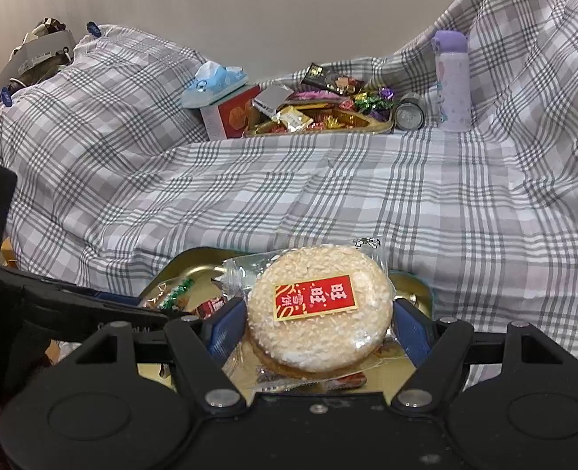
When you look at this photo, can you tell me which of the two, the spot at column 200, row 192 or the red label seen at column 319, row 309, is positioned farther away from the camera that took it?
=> The spot at column 200, row 192
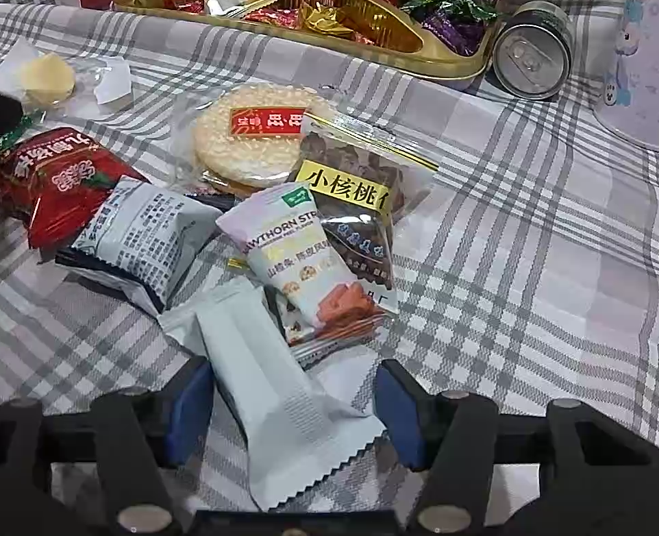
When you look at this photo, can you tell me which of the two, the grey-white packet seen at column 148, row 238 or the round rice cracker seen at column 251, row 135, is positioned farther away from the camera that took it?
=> The round rice cracker
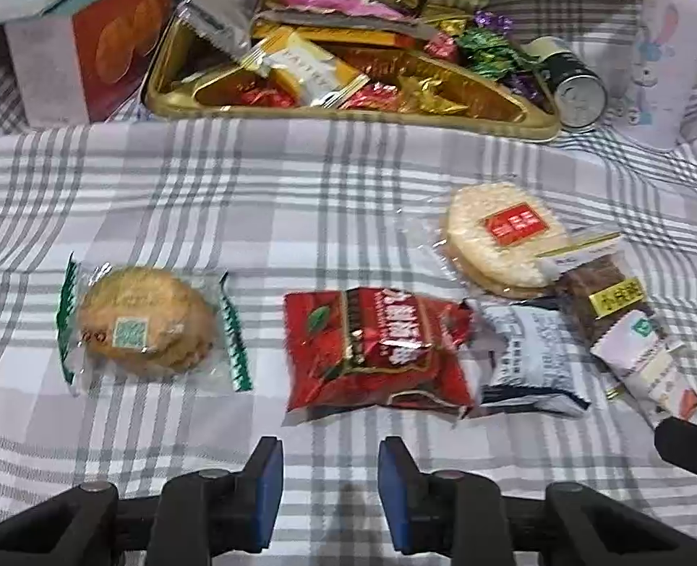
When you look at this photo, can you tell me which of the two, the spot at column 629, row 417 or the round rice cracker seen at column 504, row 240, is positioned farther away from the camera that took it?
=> The round rice cracker seen at column 504, row 240
